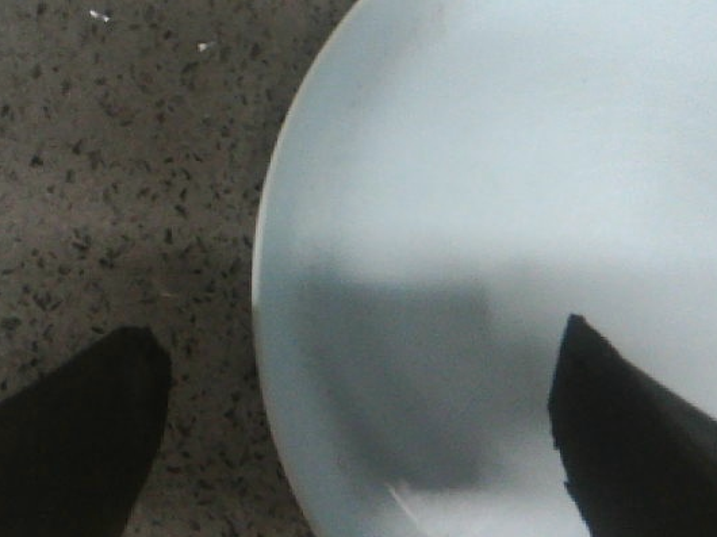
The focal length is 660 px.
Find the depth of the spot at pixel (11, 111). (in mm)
147
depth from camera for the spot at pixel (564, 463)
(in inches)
4
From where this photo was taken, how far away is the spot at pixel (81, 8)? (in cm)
15
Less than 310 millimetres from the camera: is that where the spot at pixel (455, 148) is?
Yes.
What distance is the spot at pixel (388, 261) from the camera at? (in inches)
6
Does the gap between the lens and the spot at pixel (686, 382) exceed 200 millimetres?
No.
